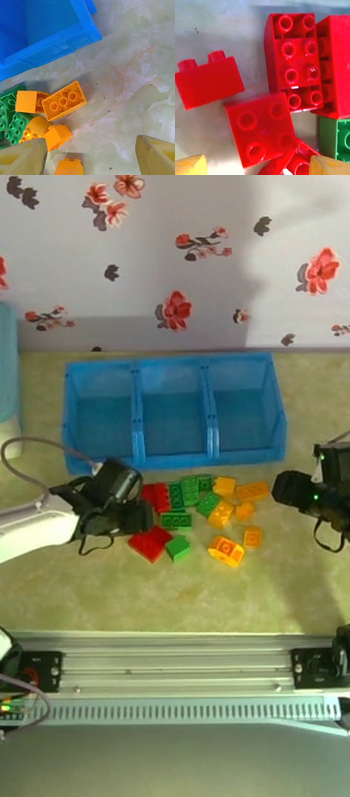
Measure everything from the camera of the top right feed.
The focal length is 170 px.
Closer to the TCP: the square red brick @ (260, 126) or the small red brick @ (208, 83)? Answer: The nearer one: the square red brick.
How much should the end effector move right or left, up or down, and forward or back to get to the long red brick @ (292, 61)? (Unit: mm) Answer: Head 22 mm right, 41 mm up and 38 mm forward.
